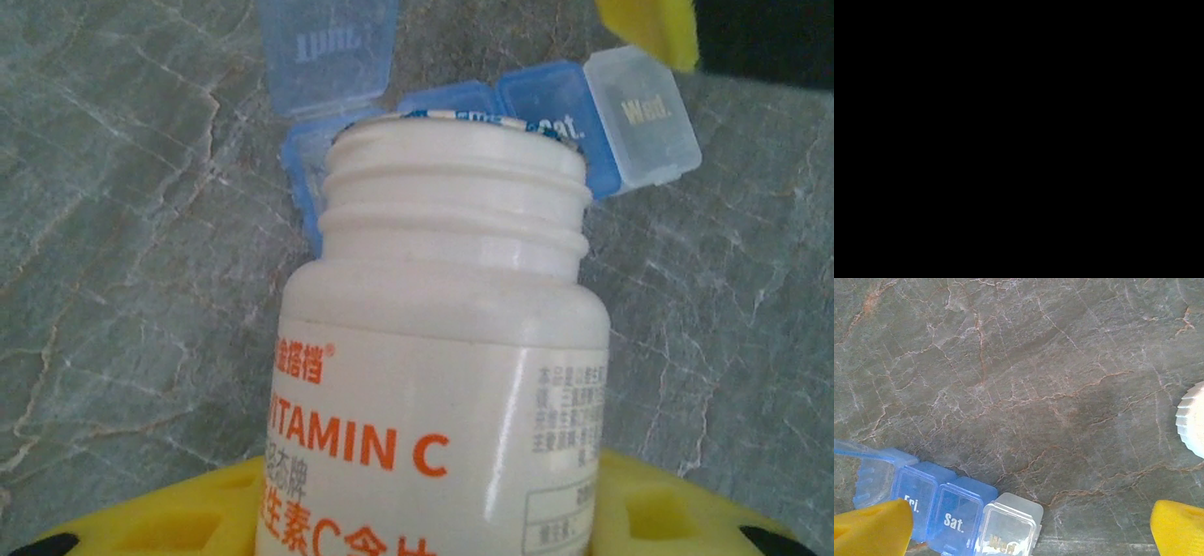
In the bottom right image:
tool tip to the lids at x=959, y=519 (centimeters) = 5.2
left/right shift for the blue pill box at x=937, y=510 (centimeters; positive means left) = 5.1
